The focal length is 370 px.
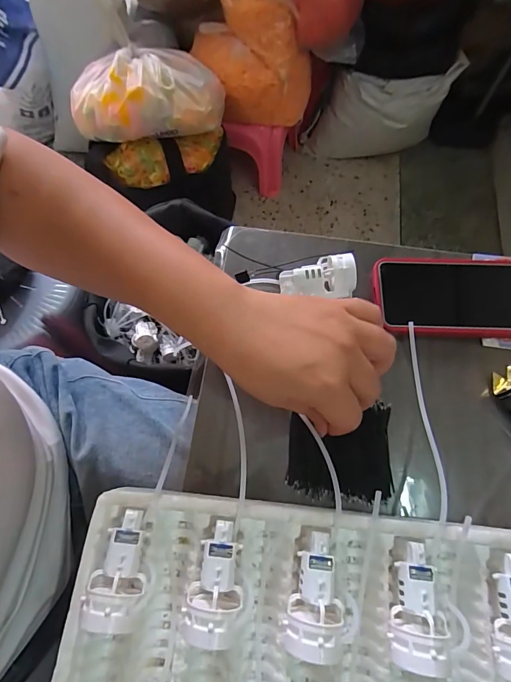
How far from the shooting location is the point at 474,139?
1.490 metres

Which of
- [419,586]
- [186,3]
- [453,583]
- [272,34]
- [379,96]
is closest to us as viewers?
[419,586]

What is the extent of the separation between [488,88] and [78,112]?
1.362m

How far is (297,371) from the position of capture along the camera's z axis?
0.234 m

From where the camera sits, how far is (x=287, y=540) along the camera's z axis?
0.862 ft

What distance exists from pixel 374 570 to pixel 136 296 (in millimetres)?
256

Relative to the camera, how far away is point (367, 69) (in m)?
1.199

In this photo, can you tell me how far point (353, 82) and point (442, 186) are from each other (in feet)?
1.624

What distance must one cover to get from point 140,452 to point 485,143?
1.767 m

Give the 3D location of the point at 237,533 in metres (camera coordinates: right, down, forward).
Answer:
(-0.013, 0.137, 0.265)

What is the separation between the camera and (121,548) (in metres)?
0.244

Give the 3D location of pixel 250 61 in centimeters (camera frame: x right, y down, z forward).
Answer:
(-1.3, -76.5, 101.8)

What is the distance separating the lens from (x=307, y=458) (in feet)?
0.985

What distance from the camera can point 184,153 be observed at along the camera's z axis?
1012 mm

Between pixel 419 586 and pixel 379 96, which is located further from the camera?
pixel 379 96

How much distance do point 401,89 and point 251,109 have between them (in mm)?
483

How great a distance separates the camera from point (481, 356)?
344 millimetres

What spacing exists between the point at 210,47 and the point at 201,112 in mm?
295

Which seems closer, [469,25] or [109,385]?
[109,385]

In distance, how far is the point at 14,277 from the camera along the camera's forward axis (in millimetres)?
661

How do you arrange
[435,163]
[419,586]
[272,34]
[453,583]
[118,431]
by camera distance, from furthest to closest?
[435,163], [272,34], [118,431], [453,583], [419,586]

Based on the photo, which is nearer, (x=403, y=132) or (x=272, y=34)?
(x=272, y=34)

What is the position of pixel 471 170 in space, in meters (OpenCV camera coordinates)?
(0.775, -0.612, 1.337)
